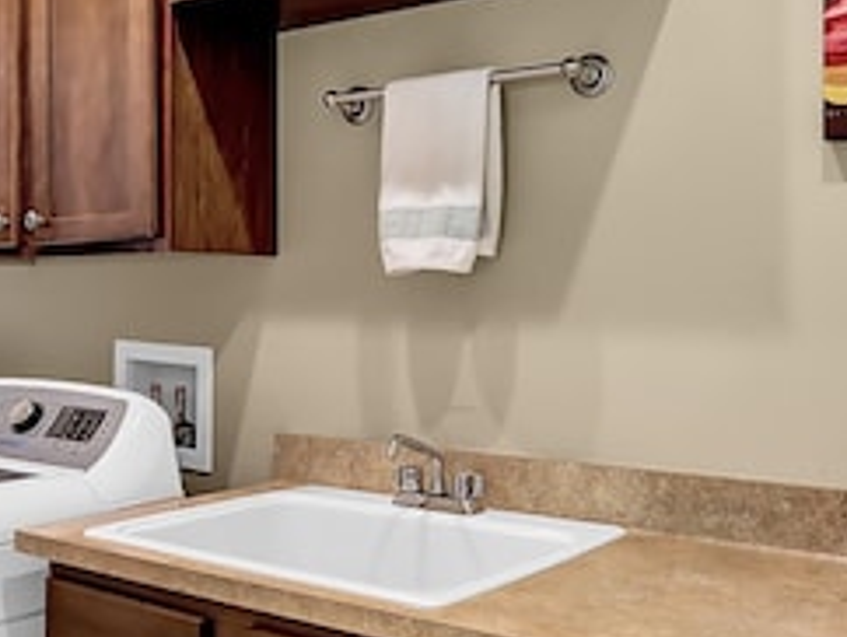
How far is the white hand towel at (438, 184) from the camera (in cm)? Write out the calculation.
Opposite edges: (442, 72), (441, 272)
Physical size: about 32.7 cm
Apparent size = sqrt((442 - 441)^2 + (272 - 72)^2) = 200 px
Focal length: about 1170 px
Distance from the camera = focal length * physical size / apparent size = 1170 * 32.7 / 200 = 191.3 cm
